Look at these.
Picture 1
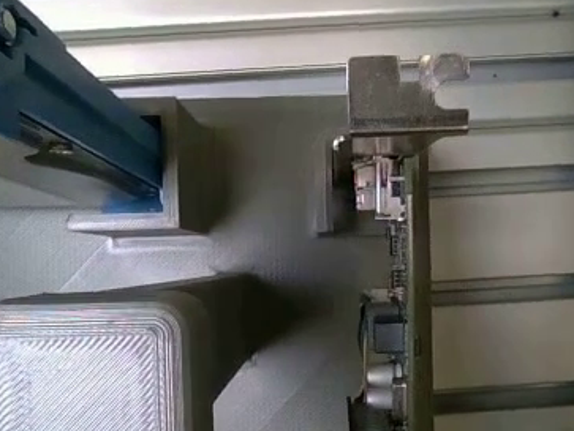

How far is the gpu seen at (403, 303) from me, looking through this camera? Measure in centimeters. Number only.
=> 14.3
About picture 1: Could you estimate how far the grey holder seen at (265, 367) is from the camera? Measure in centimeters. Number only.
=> 21.6
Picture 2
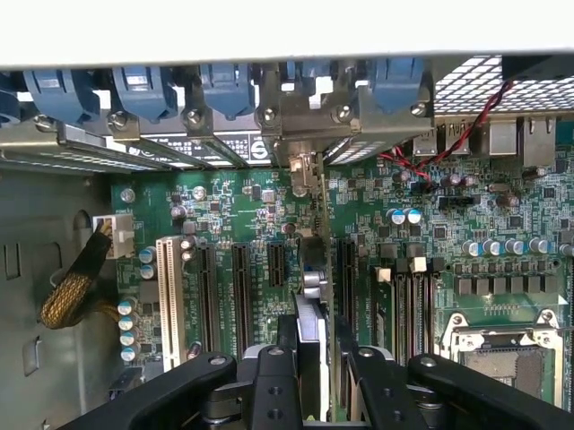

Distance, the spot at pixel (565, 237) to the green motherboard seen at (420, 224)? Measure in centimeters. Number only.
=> 8.8
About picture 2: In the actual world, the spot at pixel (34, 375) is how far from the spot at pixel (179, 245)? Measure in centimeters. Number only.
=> 8.7
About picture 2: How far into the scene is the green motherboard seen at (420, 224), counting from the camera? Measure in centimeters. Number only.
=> 20.8
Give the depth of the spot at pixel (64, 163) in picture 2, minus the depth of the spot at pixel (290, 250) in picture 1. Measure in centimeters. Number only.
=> -8.2
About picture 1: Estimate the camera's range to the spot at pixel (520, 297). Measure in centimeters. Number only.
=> 21.8
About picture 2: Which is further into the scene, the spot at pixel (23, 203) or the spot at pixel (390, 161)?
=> spot at pixel (390, 161)
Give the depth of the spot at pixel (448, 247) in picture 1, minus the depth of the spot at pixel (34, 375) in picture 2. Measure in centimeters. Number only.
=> 7.3
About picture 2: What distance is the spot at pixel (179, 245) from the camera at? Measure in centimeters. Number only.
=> 20.1
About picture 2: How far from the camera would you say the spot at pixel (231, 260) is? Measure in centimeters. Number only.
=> 20.8
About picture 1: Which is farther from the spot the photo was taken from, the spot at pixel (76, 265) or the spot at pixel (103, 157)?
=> spot at pixel (76, 265)
